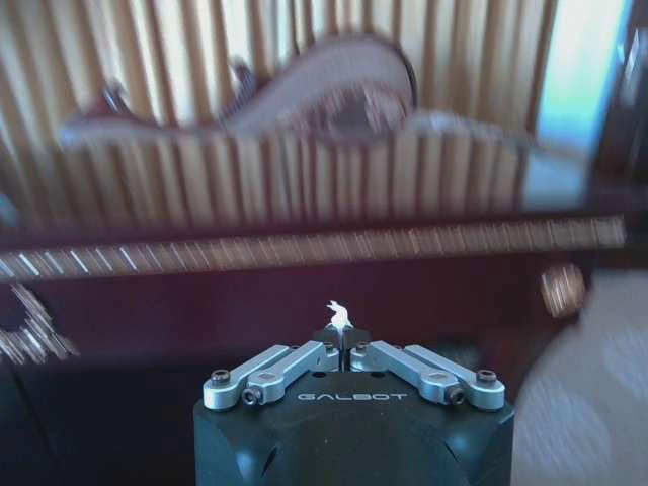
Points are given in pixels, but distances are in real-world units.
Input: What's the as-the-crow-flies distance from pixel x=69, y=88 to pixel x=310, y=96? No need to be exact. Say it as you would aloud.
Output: one hundred forty-seven centimetres
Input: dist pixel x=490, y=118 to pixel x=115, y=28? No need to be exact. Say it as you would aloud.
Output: two hundred twenty-four centimetres
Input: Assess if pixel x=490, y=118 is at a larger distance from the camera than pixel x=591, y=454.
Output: yes
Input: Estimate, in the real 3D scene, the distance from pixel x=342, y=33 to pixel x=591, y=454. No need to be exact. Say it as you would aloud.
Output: one hundred seventy-seven centimetres
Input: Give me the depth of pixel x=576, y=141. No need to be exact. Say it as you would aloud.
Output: one hundred eighty-one centimetres
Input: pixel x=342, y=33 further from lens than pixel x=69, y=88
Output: no
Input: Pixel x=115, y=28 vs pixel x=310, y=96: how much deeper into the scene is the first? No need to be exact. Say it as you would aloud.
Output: thirty-six centimetres
